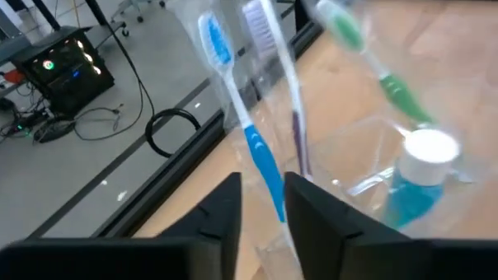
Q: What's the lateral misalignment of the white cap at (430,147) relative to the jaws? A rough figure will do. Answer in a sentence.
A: The arm's lateral step to align the jaws with the white cap at (430,147) is 8 cm to the right.
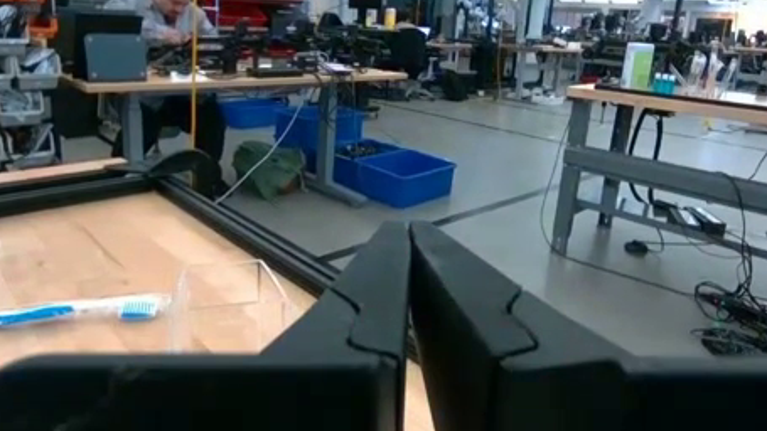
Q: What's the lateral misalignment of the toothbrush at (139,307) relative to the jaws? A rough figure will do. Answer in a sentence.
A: The arm's lateral step to align the jaws with the toothbrush at (139,307) is 18 cm to the left.
